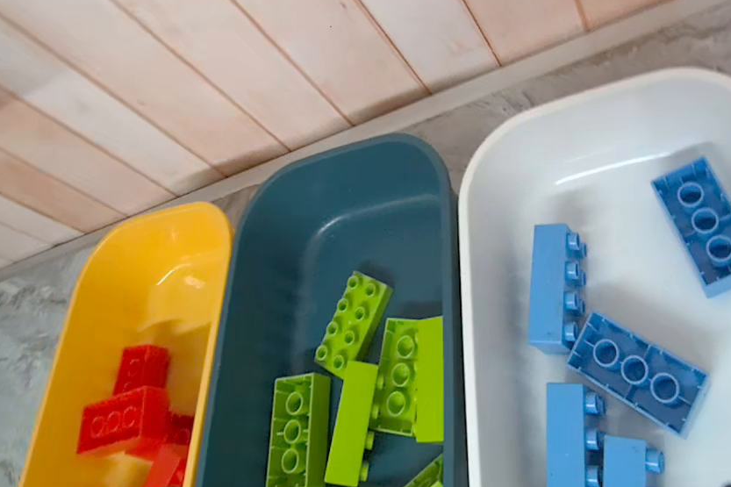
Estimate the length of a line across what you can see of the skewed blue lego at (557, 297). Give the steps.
Actual size ≈ 6.7 cm
Edge pixels: (554, 353), (561, 224)
Size in the image = sqrt((561 - 554)^2 + (353 - 224)^2) = 129 px
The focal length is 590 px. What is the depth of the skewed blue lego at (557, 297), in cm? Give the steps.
Depth = focal length * actual size / size in the image = 590 * 6.7 / 129 = 30.6 cm
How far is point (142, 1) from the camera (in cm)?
41.6
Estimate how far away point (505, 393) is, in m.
0.312
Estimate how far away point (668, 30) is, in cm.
40.3
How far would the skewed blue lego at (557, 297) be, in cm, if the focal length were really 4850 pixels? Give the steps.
Depth = focal length * actual size / size in the image = 4850 * 6.7 / 129 = 251.9 cm
